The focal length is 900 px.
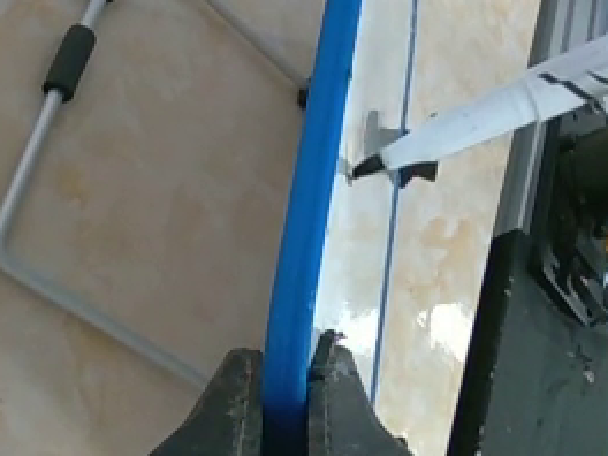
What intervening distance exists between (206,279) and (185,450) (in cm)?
21.9

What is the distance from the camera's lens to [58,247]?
0.886 ft

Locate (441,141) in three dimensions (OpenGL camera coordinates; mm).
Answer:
(26, 16, -174)

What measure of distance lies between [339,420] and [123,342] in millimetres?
184

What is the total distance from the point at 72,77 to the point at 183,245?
0.220 feet

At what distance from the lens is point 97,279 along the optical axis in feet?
0.912

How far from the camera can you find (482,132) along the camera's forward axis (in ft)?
0.566

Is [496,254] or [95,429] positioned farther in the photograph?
[496,254]

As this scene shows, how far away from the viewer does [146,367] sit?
28.3 cm

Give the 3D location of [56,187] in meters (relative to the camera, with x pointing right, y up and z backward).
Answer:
(-0.076, 0.012, -0.276)

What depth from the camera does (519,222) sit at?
1.691 feet

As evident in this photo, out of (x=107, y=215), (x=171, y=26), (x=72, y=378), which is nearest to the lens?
(x=72, y=378)

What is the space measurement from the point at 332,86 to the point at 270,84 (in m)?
0.242

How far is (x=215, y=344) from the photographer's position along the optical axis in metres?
0.308

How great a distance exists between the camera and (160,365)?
0.286m

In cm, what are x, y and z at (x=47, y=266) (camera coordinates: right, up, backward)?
(-7.6, -1.1, -26.5)

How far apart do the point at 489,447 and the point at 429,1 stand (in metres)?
0.250

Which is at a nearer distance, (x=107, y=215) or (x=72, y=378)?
(x=72, y=378)

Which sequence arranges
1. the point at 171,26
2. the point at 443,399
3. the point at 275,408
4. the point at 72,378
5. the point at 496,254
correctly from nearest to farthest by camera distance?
the point at 275,408
the point at 72,378
the point at 171,26
the point at 443,399
the point at 496,254

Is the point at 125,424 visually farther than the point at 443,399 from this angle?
No

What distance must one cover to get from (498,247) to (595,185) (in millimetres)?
88

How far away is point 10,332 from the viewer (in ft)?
0.817

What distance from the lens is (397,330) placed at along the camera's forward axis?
1.292 ft
